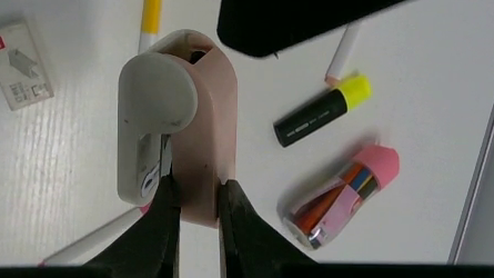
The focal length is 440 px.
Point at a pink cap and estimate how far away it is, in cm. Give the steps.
Pixel: (381, 159)
Edges: (366, 147), (394, 176)
Span in pixels = √((394 - 366)² + (176 - 147)²) = 40 px
Physical span ≈ 3.9 cm
Depth = focal length × physical span / span in pixels = 440 × 3.9 / 40 = 42.9 cm
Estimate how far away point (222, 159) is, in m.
0.140
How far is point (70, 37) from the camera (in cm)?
31.3
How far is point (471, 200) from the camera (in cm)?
57.9
